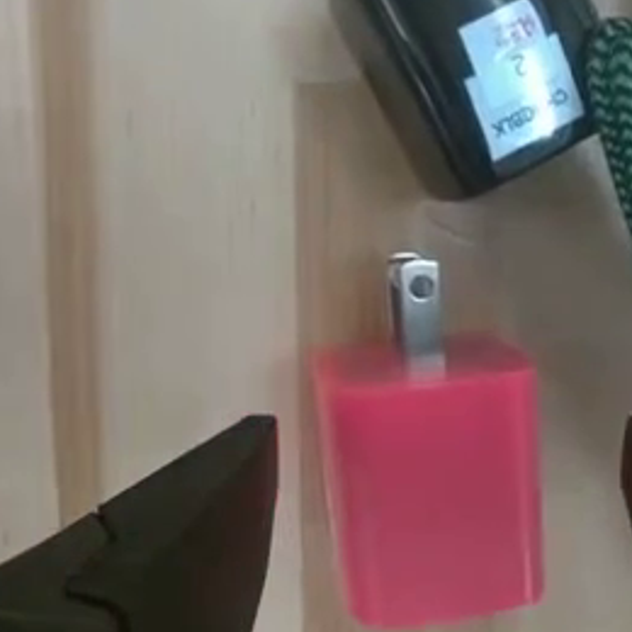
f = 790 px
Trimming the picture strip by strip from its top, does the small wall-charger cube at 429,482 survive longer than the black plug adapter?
yes
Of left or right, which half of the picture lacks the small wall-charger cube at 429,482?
left
